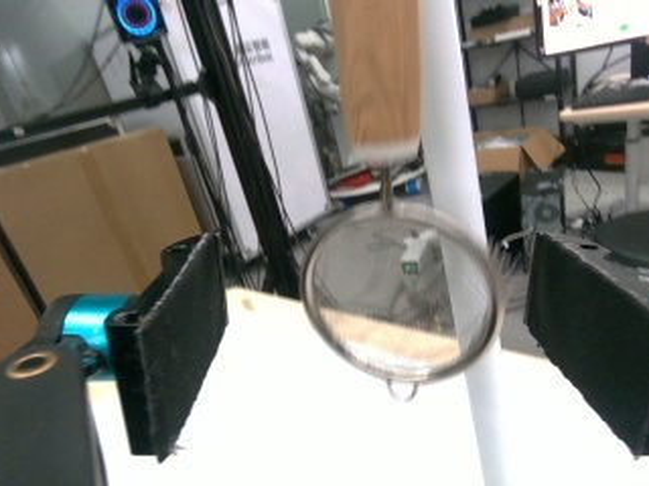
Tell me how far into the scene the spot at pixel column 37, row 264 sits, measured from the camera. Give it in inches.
70.6 in
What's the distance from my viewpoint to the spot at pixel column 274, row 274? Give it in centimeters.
163.2 cm
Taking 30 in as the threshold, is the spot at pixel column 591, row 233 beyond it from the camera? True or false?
True
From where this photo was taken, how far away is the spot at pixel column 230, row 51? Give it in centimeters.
138.0 cm
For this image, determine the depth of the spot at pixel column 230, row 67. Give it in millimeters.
1387 mm
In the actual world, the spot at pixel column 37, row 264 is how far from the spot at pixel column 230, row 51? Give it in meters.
1.182 m
